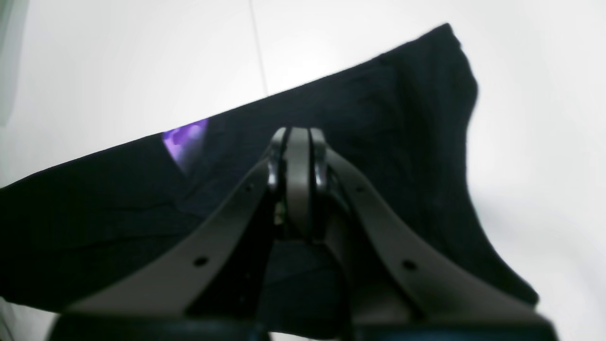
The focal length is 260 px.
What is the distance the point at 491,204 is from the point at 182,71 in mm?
294

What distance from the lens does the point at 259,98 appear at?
0.763 feet

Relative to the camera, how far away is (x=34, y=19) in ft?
1.287

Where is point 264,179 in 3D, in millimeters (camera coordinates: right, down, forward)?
(-14, 3, 90)

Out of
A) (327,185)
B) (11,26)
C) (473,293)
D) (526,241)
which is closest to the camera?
(473,293)

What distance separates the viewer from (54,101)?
1.150 feet

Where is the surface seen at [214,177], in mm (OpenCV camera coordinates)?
(-84, 6, 244)

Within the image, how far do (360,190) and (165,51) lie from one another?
0.289m

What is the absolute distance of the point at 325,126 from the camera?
0.207 meters

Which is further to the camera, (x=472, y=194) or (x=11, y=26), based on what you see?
(x=11, y=26)

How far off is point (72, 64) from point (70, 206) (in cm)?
18.8

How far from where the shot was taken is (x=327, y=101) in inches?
8.18

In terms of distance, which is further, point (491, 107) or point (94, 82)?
point (94, 82)

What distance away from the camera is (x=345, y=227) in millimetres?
83

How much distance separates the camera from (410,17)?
0.190 meters

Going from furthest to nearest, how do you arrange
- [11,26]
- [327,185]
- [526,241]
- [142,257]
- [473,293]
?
[11,26]
[142,257]
[526,241]
[327,185]
[473,293]

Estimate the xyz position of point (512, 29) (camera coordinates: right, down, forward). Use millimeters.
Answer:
(136, -92, 167)

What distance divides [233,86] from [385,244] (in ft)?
0.727

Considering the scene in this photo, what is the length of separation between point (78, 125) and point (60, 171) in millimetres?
61

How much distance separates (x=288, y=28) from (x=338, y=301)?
23.0 centimetres

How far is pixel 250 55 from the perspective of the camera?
0.783 feet

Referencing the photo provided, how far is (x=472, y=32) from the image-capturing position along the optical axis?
0.175 meters

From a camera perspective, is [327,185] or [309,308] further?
[309,308]
